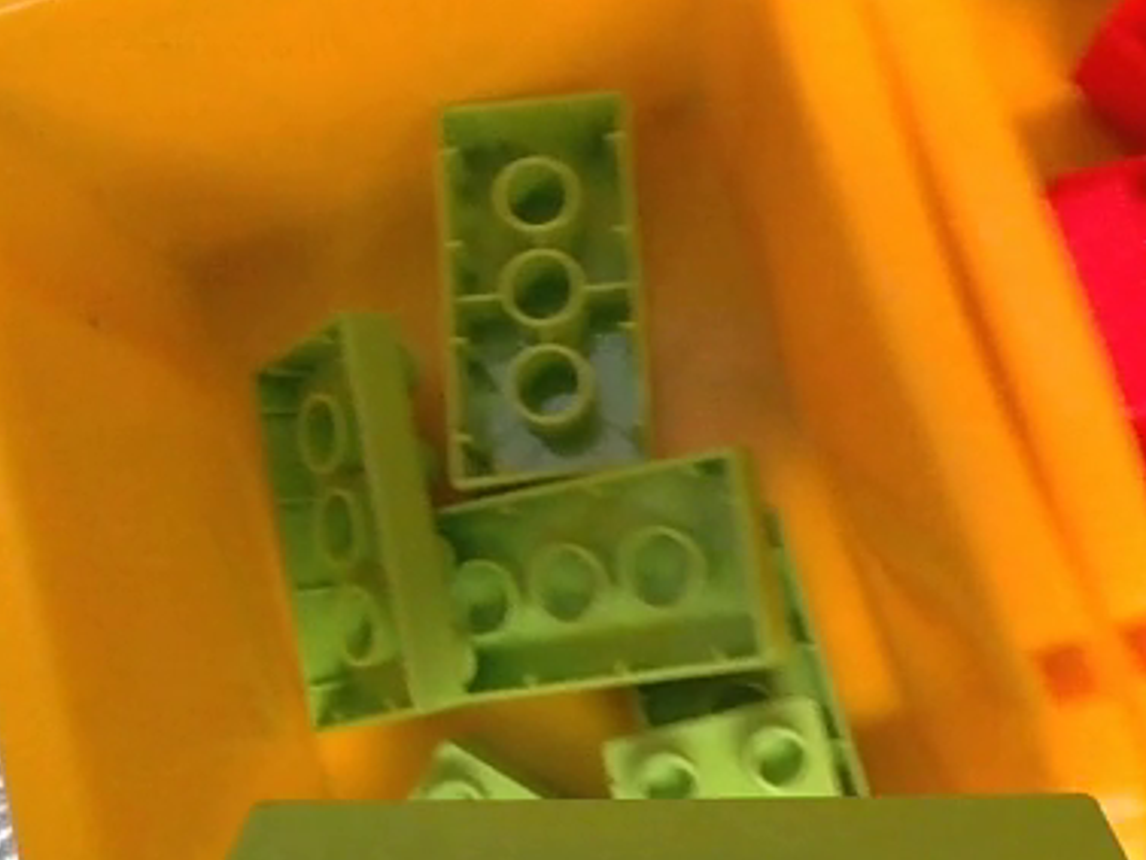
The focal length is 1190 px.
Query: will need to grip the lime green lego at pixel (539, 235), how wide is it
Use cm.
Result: I'd put it at 3.1 cm.
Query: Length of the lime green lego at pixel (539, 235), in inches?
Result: Approximately 2.4 in.
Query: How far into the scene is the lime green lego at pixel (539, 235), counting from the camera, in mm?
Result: It's roughly 190 mm from the lens.
